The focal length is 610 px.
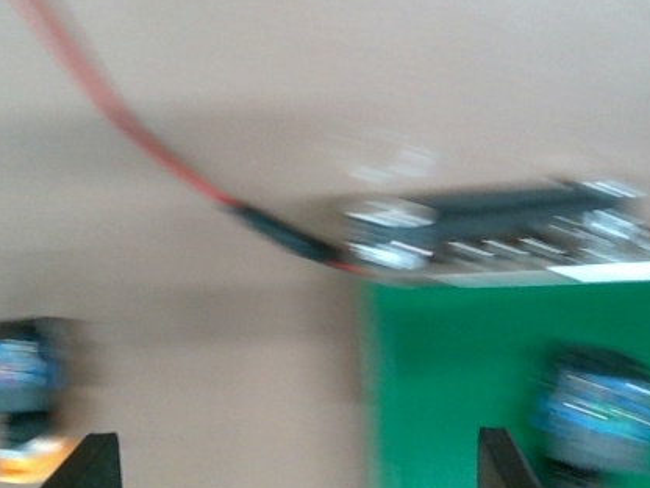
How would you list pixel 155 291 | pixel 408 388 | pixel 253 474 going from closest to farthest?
1. pixel 408 388
2. pixel 155 291
3. pixel 253 474

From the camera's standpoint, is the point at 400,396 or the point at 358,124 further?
the point at 358,124

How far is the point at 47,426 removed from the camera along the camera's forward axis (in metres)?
0.319

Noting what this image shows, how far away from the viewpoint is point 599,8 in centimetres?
26.7

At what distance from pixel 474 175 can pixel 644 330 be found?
10.3 cm

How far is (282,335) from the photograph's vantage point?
1.069 ft

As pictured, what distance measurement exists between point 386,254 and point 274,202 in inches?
3.22

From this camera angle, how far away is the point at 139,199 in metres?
0.303

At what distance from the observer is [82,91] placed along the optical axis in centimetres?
28.6

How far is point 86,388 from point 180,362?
0.056m

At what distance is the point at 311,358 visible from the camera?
0.330 m

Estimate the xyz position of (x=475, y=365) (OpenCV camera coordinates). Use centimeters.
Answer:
(6.3, 5.0, 25.4)

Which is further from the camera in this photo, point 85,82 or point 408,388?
point 85,82

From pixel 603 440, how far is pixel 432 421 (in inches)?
2.90

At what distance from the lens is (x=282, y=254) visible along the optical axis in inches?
12.24

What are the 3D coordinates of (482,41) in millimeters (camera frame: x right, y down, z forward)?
(73, -94, 274)

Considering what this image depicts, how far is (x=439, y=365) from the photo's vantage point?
0.255m
